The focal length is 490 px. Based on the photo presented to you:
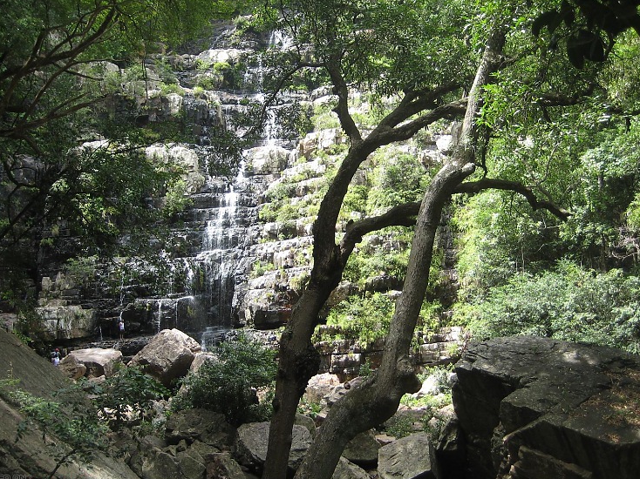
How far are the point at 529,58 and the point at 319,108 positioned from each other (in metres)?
16.9

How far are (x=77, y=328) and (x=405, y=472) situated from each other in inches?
524

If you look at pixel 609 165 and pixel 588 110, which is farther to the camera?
pixel 609 165

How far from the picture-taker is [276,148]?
2221 centimetres

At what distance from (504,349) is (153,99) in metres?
20.5

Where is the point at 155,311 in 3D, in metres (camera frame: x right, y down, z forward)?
(-5.51, 2.41, 16.50)

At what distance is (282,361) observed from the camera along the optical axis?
5.11m

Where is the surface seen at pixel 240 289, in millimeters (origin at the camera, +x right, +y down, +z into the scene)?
(-2705, 1701, 16699)

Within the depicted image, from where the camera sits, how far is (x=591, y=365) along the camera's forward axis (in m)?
5.73

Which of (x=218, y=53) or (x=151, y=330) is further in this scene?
(x=218, y=53)

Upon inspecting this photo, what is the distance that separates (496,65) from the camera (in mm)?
6521

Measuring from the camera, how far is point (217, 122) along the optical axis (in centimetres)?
2294

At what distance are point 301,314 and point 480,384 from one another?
2560mm

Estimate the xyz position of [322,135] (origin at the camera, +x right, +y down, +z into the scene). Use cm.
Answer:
(9, -448, 2129)

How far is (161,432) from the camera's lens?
6935 millimetres

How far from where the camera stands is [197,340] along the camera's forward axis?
1608 cm

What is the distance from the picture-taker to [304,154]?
842 inches

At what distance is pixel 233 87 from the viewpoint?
83.6ft

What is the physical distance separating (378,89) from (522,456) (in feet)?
16.6

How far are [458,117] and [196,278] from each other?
11402mm

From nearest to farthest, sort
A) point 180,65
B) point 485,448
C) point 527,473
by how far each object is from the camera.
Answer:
point 527,473 → point 485,448 → point 180,65

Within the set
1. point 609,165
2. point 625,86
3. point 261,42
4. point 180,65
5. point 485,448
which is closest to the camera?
point 485,448
